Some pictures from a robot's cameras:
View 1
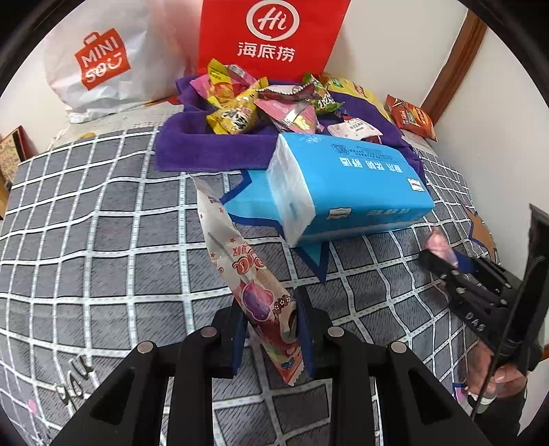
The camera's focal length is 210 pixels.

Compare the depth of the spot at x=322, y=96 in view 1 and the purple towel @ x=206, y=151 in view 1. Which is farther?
The farther one is the spot at x=322, y=96 in view 1.
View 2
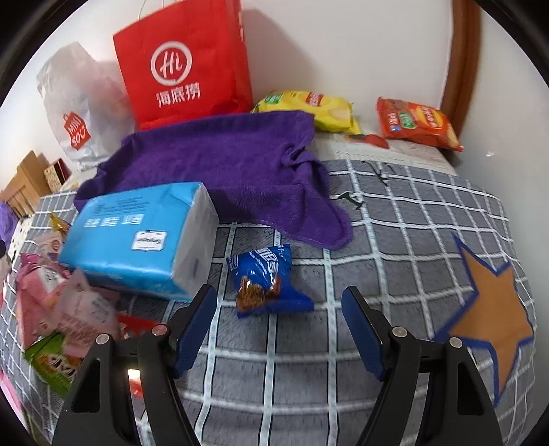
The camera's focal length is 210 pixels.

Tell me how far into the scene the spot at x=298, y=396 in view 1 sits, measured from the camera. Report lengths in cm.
Its depth is about 11.1 cm.
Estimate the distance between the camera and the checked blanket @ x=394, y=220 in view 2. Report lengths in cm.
It's roughly 19.2 cm from the lens.
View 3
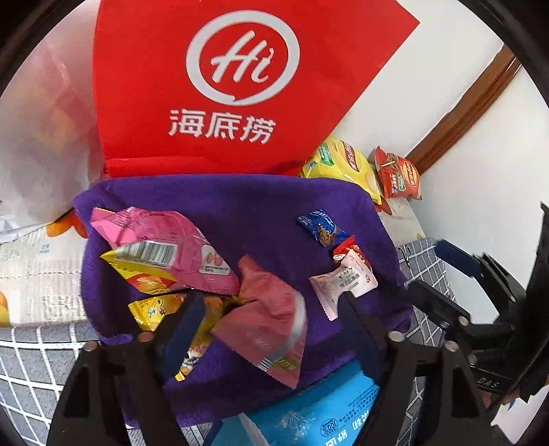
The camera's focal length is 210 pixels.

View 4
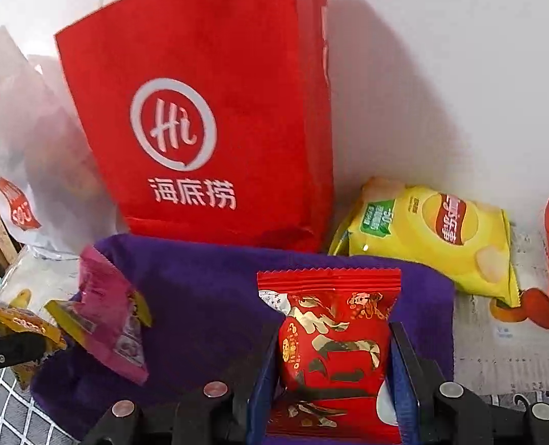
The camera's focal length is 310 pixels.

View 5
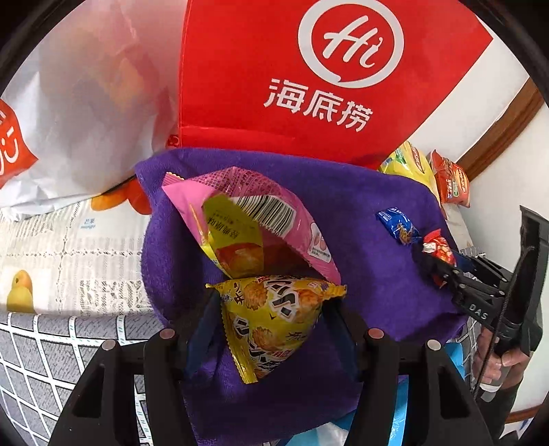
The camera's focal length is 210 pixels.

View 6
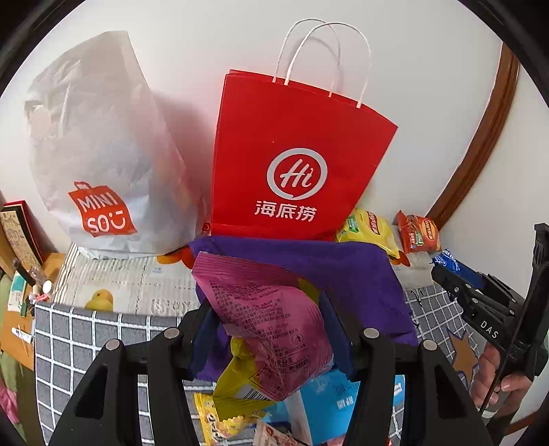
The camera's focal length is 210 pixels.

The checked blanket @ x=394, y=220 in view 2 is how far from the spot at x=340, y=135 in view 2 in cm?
19.5 cm
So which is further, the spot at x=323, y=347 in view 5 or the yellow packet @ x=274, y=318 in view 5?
It's the spot at x=323, y=347 in view 5.
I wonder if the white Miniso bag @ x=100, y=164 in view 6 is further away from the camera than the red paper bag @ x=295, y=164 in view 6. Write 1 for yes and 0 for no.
0
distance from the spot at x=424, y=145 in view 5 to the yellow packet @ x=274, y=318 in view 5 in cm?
I'd say 48.0 cm.
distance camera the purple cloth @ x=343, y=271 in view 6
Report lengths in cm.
37.5 cm.
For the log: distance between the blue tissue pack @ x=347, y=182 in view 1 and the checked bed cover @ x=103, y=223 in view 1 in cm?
Somewhere around 20.3 cm.
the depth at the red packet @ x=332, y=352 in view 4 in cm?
Estimated at 9.0 cm.
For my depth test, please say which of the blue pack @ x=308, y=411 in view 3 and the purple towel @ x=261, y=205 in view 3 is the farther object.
The purple towel.
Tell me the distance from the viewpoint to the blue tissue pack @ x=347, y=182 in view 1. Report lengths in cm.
About 14.3 cm.
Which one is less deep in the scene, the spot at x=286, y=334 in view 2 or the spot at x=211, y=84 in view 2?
The spot at x=286, y=334 in view 2, I think.
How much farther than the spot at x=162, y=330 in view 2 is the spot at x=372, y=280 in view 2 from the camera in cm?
by 8.7 cm
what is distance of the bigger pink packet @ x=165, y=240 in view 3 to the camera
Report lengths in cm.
The bigger pink packet @ x=165, y=240 in view 3 sits about 11.3 cm away.
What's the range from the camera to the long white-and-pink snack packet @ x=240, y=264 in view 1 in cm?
Roughly 10.0 cm.
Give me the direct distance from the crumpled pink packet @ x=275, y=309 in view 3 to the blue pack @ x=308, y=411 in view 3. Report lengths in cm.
Somewhere around 8.3 cm.
